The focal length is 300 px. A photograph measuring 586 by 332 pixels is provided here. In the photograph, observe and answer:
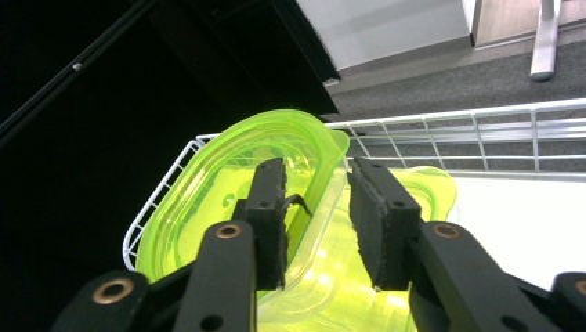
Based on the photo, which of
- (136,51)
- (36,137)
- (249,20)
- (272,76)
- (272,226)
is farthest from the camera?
(272,76)

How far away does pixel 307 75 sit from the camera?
1492mm

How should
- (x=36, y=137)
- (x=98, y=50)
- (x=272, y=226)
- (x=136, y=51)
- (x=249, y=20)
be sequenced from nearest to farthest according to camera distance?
(x=272, y=226)
(x=36, y=137)
(x=98, y=50)
(x=136, y=51)
(x=249, y=20)

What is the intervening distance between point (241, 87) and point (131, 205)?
0.732 metres

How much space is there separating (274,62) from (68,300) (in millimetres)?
1269

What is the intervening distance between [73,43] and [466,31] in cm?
163.8

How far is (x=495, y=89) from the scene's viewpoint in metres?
1.248

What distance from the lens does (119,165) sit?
3.628 ft

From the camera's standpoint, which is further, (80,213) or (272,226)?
(80,213)

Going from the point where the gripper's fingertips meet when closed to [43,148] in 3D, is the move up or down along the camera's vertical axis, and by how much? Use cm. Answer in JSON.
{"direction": "up", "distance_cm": 5.9}

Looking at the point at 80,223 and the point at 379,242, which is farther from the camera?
the point at 80,223

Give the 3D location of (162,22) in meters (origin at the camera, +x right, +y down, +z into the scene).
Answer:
(-0.517, -0.567, 1.187)

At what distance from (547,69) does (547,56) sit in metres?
0.080

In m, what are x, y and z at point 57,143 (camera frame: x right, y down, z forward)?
(-0.753, -0.072, 0.954)

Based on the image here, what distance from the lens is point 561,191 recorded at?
158 mm

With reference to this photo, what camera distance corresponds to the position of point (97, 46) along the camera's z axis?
1.011 metres

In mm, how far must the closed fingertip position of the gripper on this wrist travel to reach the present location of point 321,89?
1492

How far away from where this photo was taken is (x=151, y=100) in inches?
46.47

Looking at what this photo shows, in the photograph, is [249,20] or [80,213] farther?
[249,20]

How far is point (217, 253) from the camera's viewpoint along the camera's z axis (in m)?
0.064

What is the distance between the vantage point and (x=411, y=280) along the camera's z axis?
0.076m

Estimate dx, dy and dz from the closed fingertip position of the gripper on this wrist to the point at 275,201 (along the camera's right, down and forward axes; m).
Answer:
(-0.013, 0.003, -0.032)

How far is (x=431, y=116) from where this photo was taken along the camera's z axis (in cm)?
17.2

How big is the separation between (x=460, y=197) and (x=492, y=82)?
54.16 inches

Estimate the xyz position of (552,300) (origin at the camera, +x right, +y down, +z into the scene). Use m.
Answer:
(0.049, 0.026, 0.057)

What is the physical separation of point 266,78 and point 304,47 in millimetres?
327

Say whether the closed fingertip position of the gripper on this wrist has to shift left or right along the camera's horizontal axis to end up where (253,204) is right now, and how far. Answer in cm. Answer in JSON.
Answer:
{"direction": "left", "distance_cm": 1.9}
